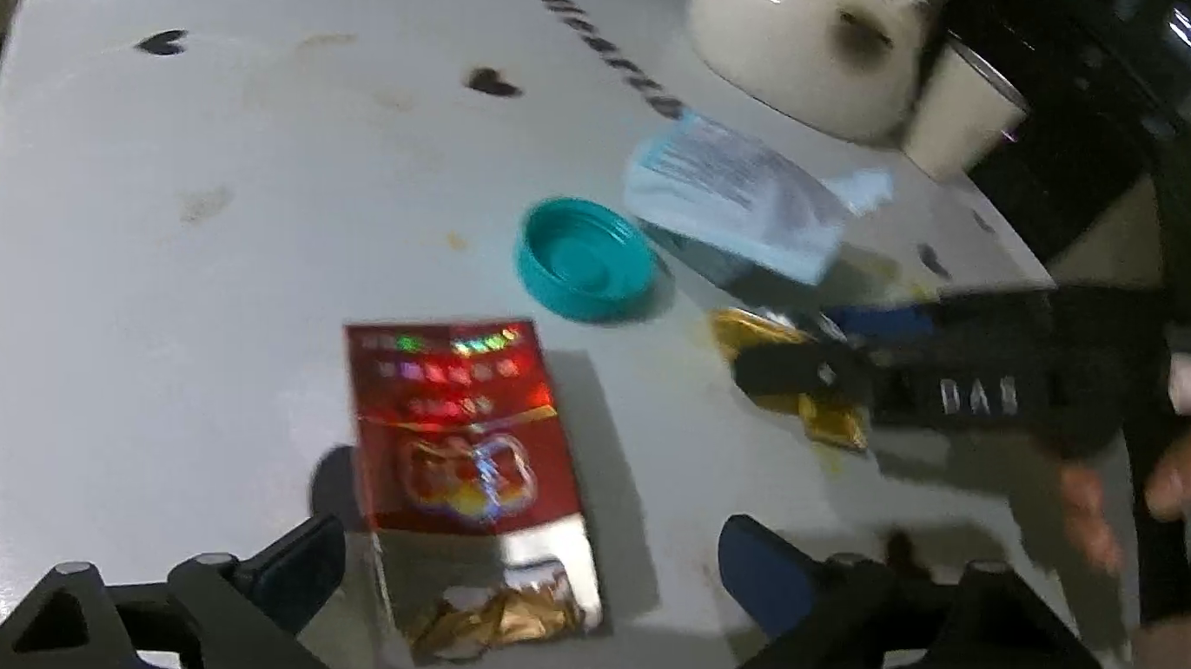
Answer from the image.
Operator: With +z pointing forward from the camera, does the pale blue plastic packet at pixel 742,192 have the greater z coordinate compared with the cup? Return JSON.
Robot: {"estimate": "no"}
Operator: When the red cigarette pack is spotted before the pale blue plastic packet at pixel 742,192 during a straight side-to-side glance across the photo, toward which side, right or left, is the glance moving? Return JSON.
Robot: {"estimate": "right"}
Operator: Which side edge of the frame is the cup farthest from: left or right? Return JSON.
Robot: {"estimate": "left"}
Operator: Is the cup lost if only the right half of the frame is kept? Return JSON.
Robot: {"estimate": "no"}
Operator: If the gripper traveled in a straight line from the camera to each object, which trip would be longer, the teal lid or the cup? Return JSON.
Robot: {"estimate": "the cup"}
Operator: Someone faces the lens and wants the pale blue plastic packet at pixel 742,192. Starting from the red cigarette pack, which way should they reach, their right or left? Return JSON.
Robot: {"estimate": "left"}
